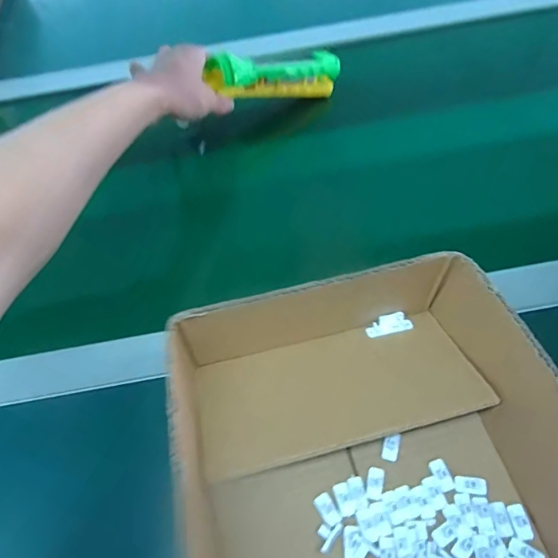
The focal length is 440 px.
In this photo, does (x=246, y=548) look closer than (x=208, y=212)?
Yes

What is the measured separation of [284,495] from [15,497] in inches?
8.34

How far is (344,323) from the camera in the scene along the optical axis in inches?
13.84

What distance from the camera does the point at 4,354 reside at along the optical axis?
389 millimetres

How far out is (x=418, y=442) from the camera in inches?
12.43

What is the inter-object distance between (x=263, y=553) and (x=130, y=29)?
0.995 meters

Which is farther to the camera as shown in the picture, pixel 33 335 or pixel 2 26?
pixel 2 26

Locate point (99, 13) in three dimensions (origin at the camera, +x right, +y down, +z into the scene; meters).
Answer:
(-0.375, -0.555, 0.927)

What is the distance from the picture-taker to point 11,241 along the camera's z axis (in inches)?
9.98

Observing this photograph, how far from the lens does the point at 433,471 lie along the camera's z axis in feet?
1.001

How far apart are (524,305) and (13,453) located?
43.1 centimetres

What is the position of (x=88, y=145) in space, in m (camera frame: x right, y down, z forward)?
(-0.133, -0.093, 0.310)

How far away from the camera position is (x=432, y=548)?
0.918 feet

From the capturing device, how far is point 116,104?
0.328 metres

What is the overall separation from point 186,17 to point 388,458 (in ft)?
3.069

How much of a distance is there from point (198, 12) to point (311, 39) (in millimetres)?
398

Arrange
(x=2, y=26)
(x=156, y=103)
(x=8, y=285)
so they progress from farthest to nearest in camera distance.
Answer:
(x=2, y=26)
(x=156, y=103)
(x=8, y=285)

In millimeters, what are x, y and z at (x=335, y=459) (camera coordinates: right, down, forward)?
(40, 128, 315)

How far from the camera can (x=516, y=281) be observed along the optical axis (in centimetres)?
38.2

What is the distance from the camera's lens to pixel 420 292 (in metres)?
0.336

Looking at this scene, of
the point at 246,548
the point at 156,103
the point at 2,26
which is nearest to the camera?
the point at 246,548

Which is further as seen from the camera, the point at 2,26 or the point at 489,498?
the point at 2,26

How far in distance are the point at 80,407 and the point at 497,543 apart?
1.071 ft
